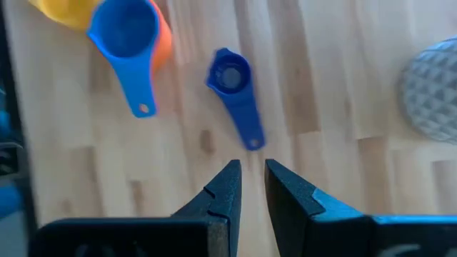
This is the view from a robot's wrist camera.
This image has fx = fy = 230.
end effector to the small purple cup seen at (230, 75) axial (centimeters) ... 21
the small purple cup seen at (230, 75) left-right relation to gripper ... left
